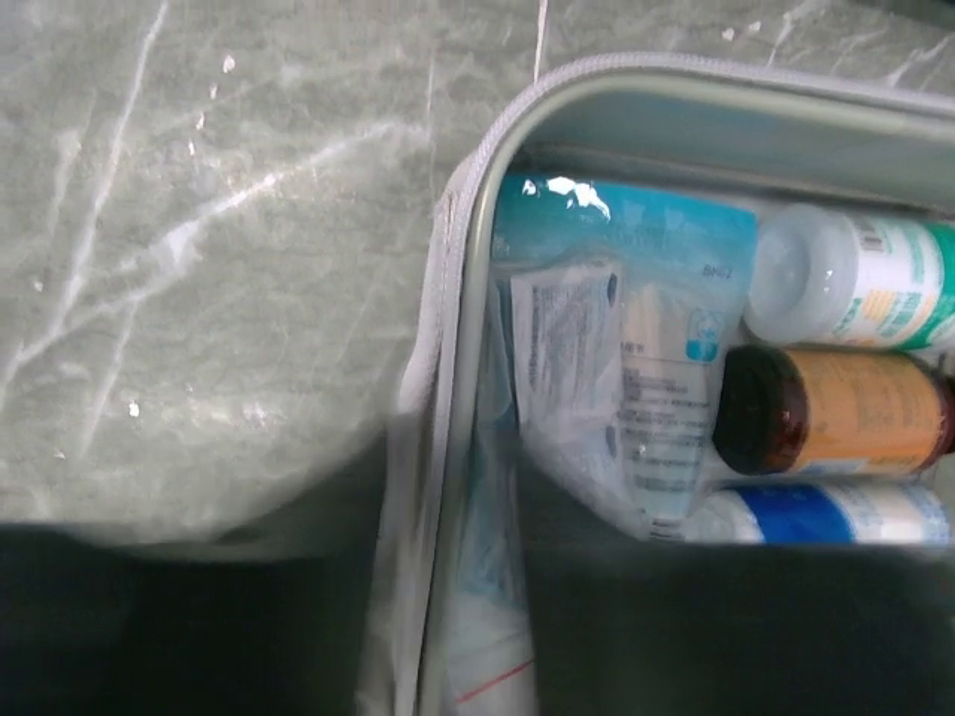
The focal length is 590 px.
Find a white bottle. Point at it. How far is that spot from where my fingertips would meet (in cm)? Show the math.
Where the fingertips would meet: at (452, 431), depth: about 14.9 cm
White bottle: at (840, 279), depth: about 17.7 cm
Forward = object depth - fingertip depth = 17.7 - 14.9 = 2.8 cm
Right of the fingertips: about 11.8 cm
Down from the fingertips: about -4.3 cm
Distance = sqrt(forward^2 + right^2 + down^2) = sqrt(2.8^2 + 11.8^2 + (-4.3)^2) = 12.9 cm
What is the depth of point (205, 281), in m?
0.197
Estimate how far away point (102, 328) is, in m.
0.194
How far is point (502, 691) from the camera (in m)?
0.231
